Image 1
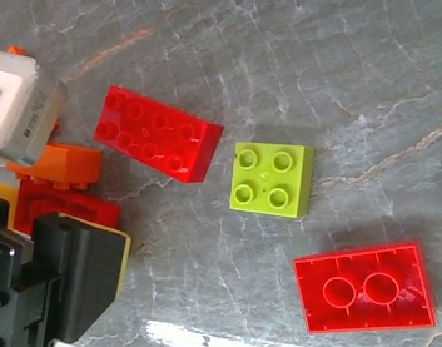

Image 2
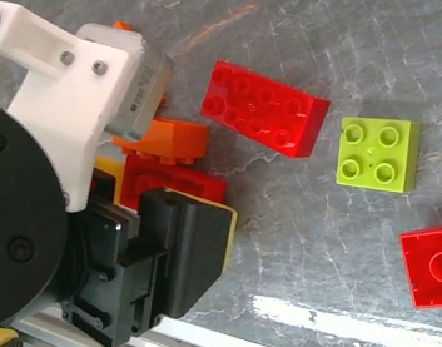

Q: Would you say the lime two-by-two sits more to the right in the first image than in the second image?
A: no
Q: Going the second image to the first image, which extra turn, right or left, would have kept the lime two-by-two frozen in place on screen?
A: left
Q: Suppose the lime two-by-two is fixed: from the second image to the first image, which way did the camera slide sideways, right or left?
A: right
